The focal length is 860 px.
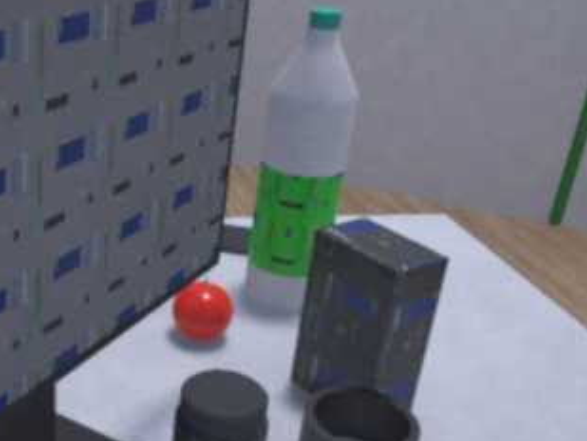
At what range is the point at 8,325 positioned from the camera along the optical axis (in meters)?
0.490

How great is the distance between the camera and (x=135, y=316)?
2.108 ft

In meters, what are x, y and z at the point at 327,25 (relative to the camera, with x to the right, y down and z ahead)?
(0.030, -0.187, 0.866)

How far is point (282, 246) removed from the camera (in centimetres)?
92.5

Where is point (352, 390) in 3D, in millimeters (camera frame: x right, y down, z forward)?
(48, 143, 740)

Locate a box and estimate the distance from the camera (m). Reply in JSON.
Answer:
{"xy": [367, 310], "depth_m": 0.737}

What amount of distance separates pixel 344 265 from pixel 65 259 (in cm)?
28.5

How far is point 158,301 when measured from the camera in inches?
26.45

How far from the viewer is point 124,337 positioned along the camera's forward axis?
850mm

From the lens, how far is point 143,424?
72.5cm

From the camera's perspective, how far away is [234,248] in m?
1.063

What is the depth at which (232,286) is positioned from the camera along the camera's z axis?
0.987m
